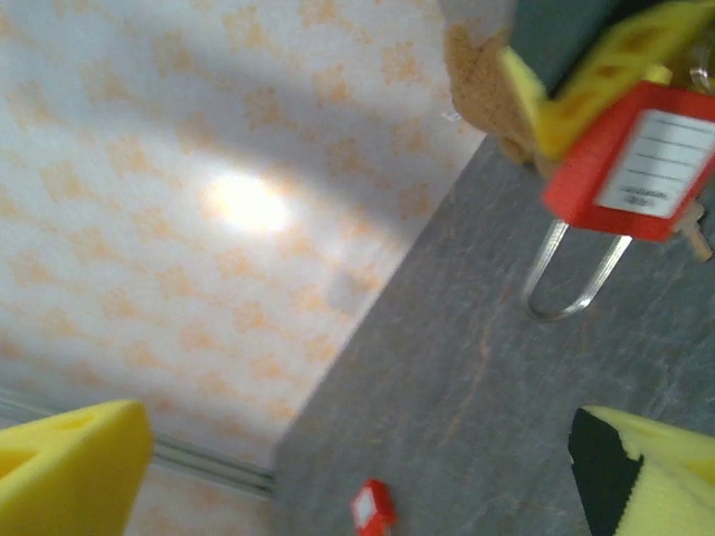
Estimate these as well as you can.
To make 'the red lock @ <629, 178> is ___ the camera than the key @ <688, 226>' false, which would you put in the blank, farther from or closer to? Farther from
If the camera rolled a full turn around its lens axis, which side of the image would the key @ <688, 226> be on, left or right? Right
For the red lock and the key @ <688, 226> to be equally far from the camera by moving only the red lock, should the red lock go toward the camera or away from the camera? Away from the camera
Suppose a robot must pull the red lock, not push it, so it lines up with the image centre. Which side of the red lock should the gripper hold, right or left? Left
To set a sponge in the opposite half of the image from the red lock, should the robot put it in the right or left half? Left
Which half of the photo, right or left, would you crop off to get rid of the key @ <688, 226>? Right
